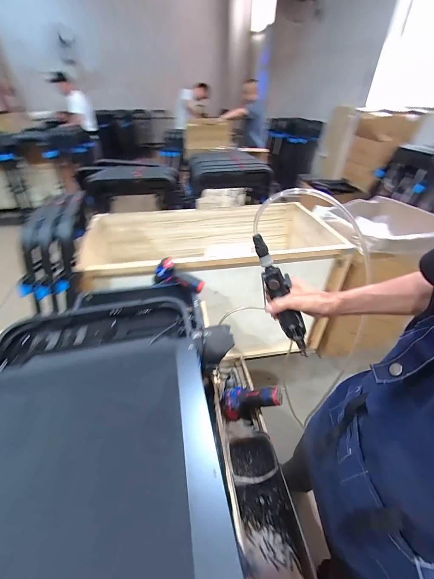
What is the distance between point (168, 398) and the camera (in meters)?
0.53

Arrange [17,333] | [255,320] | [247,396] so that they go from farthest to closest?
1. [255,320]
2. [247,396]
3. [17,333]

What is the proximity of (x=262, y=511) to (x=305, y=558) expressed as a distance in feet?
0.37

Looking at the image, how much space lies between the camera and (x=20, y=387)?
481 millimetres

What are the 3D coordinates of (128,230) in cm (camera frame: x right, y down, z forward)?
(-54.4, -36.6, 151.4)

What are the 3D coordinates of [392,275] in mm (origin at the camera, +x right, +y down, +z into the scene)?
(943, -76, 1317)

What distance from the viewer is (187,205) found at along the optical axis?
1.51m

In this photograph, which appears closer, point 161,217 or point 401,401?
point 401,401

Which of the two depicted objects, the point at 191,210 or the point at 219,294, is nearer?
the point at 219,294

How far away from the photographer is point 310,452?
632mm

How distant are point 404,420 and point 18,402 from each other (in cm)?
61.3

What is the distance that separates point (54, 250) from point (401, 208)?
6.362 feet

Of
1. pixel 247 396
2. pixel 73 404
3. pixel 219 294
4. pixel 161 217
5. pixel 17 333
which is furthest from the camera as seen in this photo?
pixel 161 217

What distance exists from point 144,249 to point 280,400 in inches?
50.30

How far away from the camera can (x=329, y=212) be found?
1.48 m

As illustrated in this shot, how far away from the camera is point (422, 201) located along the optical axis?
2.06 m

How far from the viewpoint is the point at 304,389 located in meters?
1.49

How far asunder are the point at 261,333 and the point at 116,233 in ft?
3.48

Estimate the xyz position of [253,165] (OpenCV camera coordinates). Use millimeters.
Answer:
(225, -756, 1501)

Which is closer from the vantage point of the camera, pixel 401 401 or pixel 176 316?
pixel 401 401

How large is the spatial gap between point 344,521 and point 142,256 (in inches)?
61.76

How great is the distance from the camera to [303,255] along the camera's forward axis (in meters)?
1.13

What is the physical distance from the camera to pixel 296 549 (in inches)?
21.77
